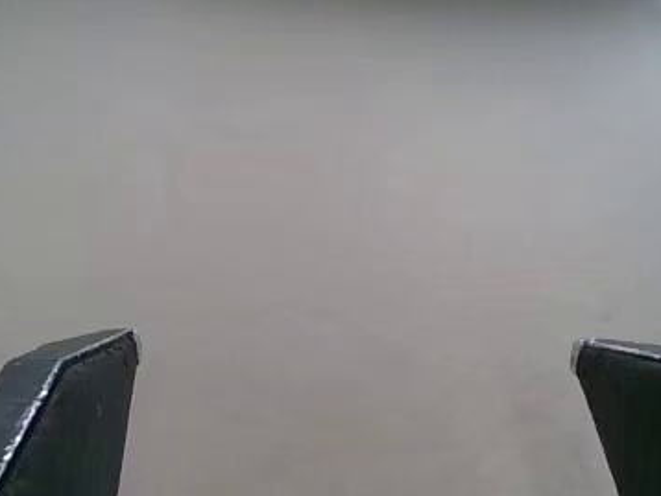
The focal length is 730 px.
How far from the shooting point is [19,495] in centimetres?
5.9

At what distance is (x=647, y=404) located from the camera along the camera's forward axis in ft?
0.278

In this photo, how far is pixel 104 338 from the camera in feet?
0.318

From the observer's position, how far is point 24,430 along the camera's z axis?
64mm

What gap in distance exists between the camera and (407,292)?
6.77 inches

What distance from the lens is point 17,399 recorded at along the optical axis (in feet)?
0.226

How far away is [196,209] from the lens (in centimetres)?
18.0
